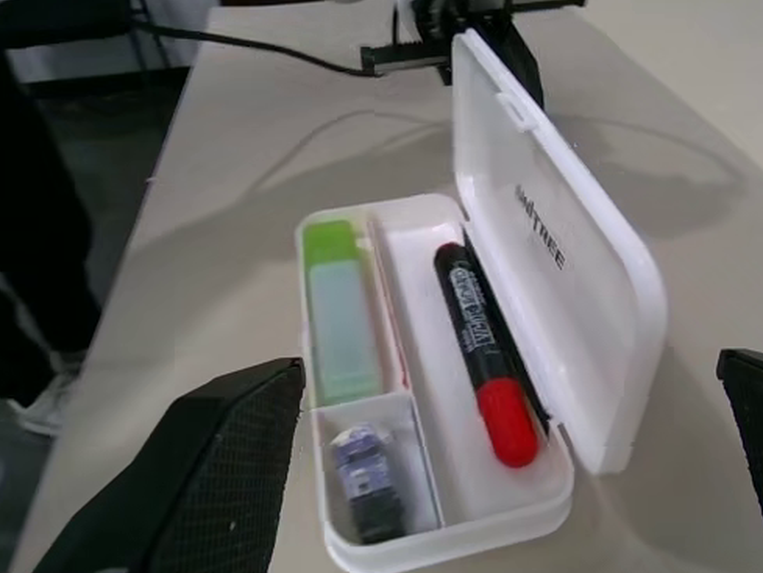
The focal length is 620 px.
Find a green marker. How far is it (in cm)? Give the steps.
Location: (347, 361)
Endpoints: (311, 315), (368, 306)
Span in pixels = √((368 − 311)² + (315 − 306)²) = 58 px
Actual span ≈ 2.6 cm
Depth = focal length × actual span / span in pixels = 620 × 2.6 / 58 = 27.8 cm
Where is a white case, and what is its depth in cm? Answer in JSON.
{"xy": [573, 275], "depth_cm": 20.2}
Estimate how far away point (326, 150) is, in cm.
41.4
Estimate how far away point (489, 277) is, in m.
0.290
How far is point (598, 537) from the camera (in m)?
0.211
